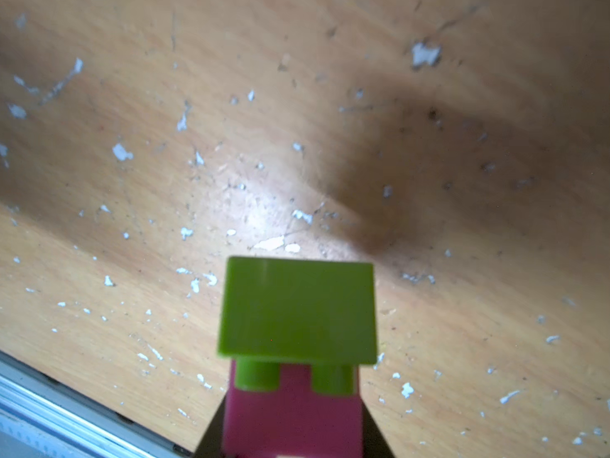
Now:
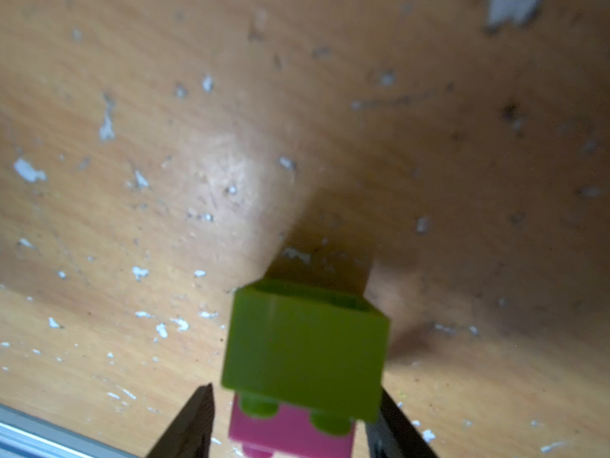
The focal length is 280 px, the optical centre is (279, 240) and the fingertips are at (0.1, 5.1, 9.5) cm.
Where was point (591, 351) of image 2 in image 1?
[518, 296]
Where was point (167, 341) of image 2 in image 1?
[198, 296]
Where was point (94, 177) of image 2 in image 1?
[167, 157]
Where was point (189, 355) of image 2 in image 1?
[213, 309]
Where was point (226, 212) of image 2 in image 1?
[255, 183]
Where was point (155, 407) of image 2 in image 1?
[177, 368]
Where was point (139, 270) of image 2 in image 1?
[186, 230]
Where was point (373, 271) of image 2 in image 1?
[356, 228]
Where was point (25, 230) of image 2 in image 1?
[107, 198]
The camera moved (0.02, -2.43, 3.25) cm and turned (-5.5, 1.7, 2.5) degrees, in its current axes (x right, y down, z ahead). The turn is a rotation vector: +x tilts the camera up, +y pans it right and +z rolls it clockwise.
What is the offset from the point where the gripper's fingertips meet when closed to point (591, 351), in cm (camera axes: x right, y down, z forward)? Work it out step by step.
Same point in image 1: (518, 296)
Lens distortion: small
Corrected for the turn = (518, 296) rotated by (5.5, -1.7, -2.5) degrees = (503, 258)
Parallax in y = 258 - 351 = -93 px
Pixels from centre = 258 - 240 = 18 px
Depth = (focal length × move down - pixels from centre × move ahead) / parallax = (280 × (-2.43) - 18 × 3.25) / (-93) = (-680.4 - 58.5) / (-93) = -738.9 / (-93) = 7.9 cm
Right of the camera ≈ 8.9 cm
Down from the camera ≈ 3.0 cm
Offset = (right, down, depth) - fingertips = (8.9, 3.0, 7.9) - (0.1, 5.1, 9.5) = (8.8, -2.1, -1.6) cm
Between the fingers? no
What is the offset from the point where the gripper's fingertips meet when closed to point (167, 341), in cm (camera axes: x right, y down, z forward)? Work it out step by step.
Same point in image 1: (198, 296)
Lens distortion: small
Corrected for the turn = (198, 296) rotated by (5.5, -1.7, -2.5) degrees = (192, 272)
Parallax in y = 272 - 341 = -69 px
Pixels from centre = 272 - 240 = 32 px
Depth = (focal length × move down - pixels from centre × move ahead) / parallax = (280 × (-2.43) - 32 × 3.25) / (-69) = (-680.4 - 104) / (-69) = -784.4 / (-69) = 11.4 cm
Right of the camera ≈ -4.6 cm
Down from the camera ≈ 3.8 cm
Offset = (right, down, depth) - fingertips = (-4.6, 3.8, 11.4) - (0.1, 5.1, 9.5) = (-4.7, -1.3, 1.9) cm
Between the fingers? no
